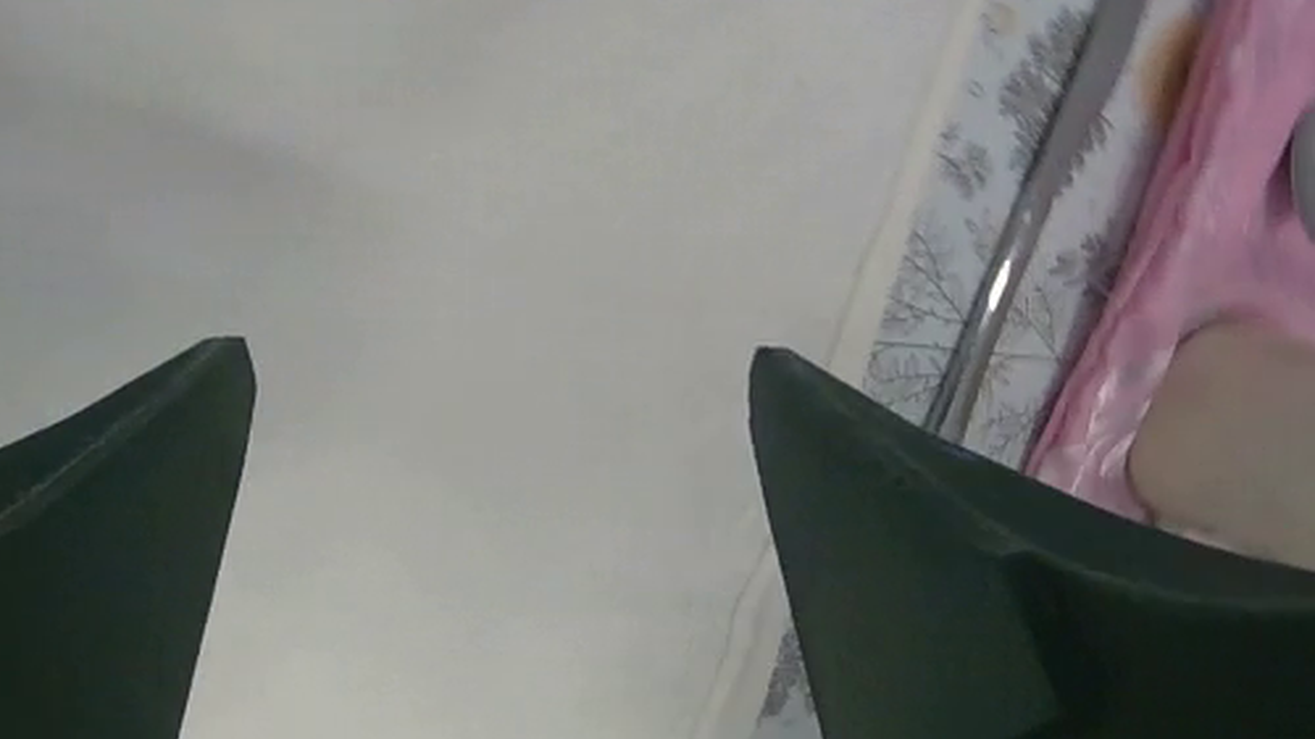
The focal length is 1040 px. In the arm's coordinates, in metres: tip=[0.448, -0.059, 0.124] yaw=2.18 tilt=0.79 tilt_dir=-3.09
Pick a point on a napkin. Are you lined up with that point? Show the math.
Napkin: pixel (453, 3)
Where the gripper would land, going straight down: (296, 235)
Gap right in the image ≈ 0.039 m
Gap up in the image ≈ 0.052 m
Image right, in the arm's axes = (cos(yaw), sin(yaw)) = (cos(2.18), sin(2.18)) = (-0.572, 0.820)
Image up, in the arm's axes = (-sin(yaw), cos(yaw)) = (-0.820, -0.572)
Move = gap right × image right + gap up × image up = 0.039 × (-0.572, 0.820) + 0.052 × (-0.820, -0.572) = (-0.065, 0.002) m
Goal = tip + move = (0.448, -0.059) + (-0.065, 0.002) = (0.383, -0.057) m
Length of the move = √((-0.065)² + 0.002²) = 0.065 m
Lined up (within 0.02 m)? 0.065 ≥ 0.02, so no
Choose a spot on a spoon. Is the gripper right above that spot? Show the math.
Spoon: pixel (1311, 156)
Where the gripper would land, going straight down: (296, 235)
Gap right in the image ≈ 0.400 m
Gap up in the image ≈ -0.006 m (measured parallel to the ground, though from here the point appears above the landing spot)
Image right, in the arm's axes = (cos(yaw), sin(yaw)) = (cos(2.18), sin(2.18)) = (-0.572, 0.820)
Image up, in the arm's axes = (-sin(yaw), cos(yaw)) = (-0.820, -0.572)
Move = gap right × image right + gap up × image up = 0.400 × (-0.572, 0.820) + (-0.006) × (-0.820, -0.572) = (-0.224, 0.331) m
Goal = tip + move = (0.448, -0.059) + (-0.224, 0.331) = (0.224, 0.272) m
Length of the move = √((-0.224)² + 0.331²) = 0.400 m
Lined up (within 0.02 m)? 0.400 ≥ 0.02, so no
